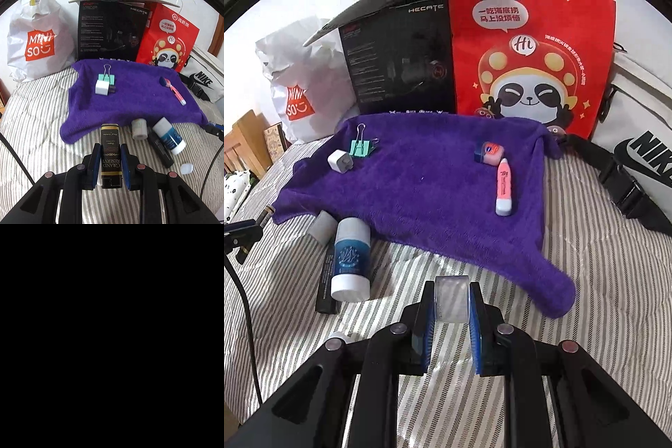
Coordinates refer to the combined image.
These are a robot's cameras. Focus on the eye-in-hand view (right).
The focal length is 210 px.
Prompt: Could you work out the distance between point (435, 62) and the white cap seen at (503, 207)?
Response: 0.263 m

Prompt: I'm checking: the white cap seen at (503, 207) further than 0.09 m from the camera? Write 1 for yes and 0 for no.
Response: 1

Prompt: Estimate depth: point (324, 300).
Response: 0.167 m

